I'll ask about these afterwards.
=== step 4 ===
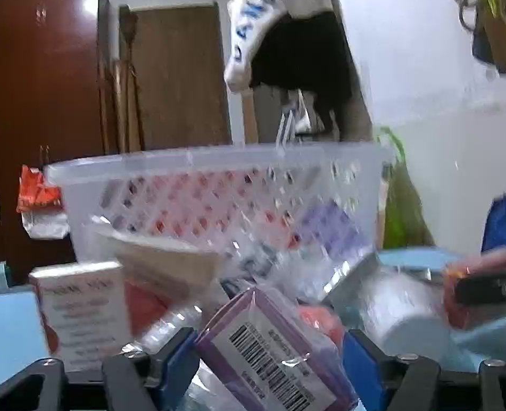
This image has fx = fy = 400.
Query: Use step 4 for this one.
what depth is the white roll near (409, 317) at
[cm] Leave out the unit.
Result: 19.0
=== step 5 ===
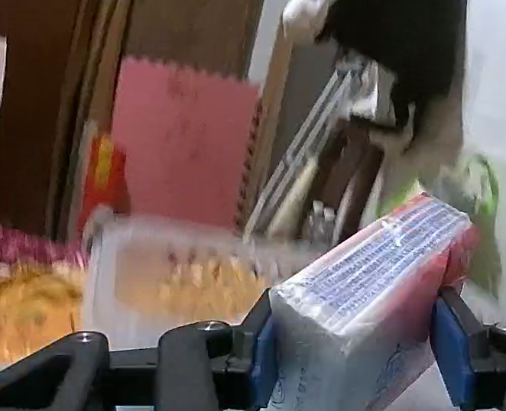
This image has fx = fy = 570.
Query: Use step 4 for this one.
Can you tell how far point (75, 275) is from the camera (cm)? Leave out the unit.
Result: 18.7
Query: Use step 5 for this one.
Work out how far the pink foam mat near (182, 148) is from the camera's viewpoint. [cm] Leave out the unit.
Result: 280.3
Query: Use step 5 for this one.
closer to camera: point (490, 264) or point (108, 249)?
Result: point (108, 249)
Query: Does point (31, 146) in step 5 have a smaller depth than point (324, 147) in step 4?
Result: no
